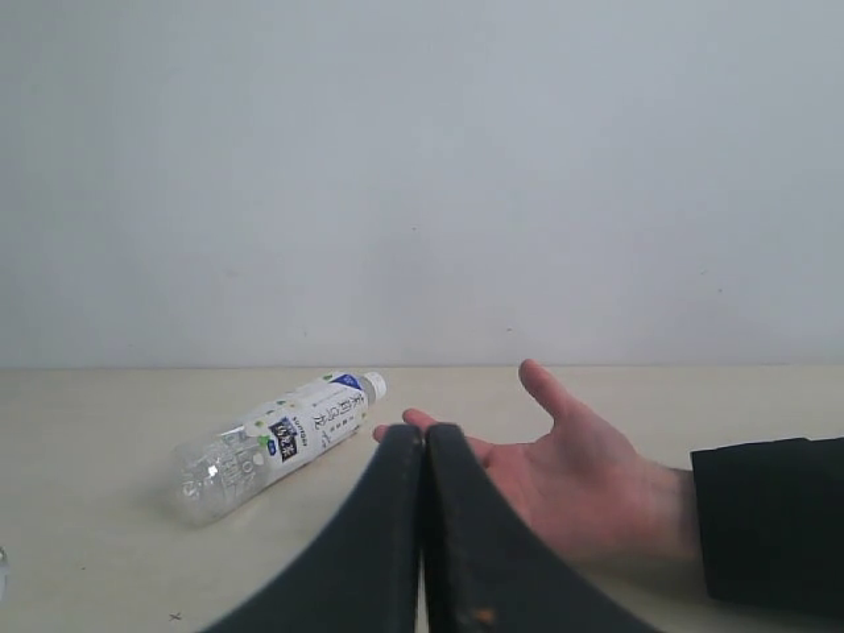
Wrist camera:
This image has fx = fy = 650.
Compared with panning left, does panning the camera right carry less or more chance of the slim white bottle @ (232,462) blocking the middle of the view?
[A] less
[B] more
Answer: [A]
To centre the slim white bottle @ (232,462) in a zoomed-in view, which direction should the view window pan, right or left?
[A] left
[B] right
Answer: [A]
